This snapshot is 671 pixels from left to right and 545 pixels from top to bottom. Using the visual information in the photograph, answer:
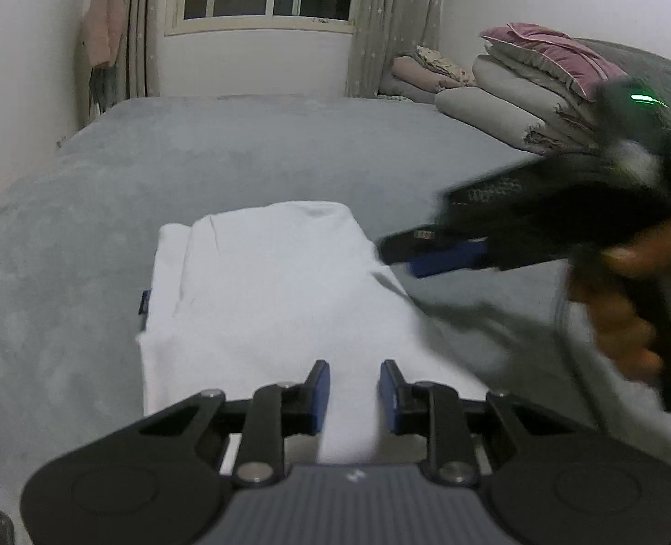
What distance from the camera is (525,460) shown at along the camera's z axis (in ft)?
0.174

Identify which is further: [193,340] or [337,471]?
[193,340]

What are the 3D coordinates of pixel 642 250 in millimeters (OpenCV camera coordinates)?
(140, -13, 109)

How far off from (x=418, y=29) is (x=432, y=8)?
25.9 cm

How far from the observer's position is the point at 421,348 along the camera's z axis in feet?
0.557

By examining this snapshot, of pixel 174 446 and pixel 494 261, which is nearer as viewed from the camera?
pixel 174 446

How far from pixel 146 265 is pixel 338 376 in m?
0.215

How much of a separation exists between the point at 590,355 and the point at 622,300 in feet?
0.444

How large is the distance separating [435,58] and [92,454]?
2537mm

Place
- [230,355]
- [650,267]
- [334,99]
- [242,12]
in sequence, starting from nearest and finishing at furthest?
1. [650,267]
2. [230,355]
3. [334,99]
4. [242,12]

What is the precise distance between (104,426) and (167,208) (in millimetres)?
281

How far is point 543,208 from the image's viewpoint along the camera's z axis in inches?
5.22

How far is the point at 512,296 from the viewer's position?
282 millimetres

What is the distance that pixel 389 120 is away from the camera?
95.5cm

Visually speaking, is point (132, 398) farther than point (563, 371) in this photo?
No

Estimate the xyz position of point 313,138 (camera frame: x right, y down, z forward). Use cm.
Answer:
(-4.9, -27.9, 67.5)

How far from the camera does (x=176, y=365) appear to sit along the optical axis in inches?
6.28

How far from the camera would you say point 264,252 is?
0.246 metres

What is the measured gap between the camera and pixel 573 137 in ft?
3.036

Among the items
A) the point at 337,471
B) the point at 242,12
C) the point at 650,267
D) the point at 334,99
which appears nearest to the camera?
the point at 337,471

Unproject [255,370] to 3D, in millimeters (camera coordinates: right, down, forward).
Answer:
(-40, 48, 160)

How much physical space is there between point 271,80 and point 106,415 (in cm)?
265.1

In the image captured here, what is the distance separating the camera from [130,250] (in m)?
0.291
